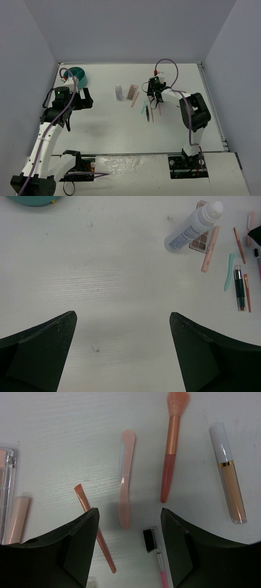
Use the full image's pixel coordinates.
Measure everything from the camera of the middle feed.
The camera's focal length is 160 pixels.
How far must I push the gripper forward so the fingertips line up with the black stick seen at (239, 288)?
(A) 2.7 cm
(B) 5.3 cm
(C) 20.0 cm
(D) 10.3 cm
C
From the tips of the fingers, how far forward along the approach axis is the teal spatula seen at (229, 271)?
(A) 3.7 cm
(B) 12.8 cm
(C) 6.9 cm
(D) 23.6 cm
D
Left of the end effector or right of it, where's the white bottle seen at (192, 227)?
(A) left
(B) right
B
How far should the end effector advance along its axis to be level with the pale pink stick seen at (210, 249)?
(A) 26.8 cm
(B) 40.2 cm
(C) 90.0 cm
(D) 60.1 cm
A
